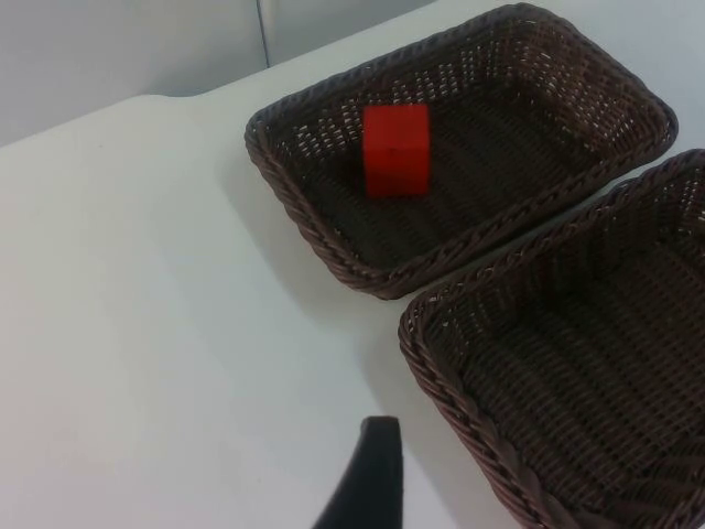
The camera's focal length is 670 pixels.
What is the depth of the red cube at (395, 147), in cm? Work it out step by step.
Physical size ≈ 6.8 cm
Endpoints: (394, 105), (398, 195)
Apparent size = √((398 - 394)² + (195 - 105)²) = 90 px
Depth = focal length × physical size / apparent size = 670 × 6.8 / 90 = 50.6 cm
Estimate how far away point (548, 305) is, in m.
0.484
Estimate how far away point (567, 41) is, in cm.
56.0
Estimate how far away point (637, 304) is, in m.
0.484
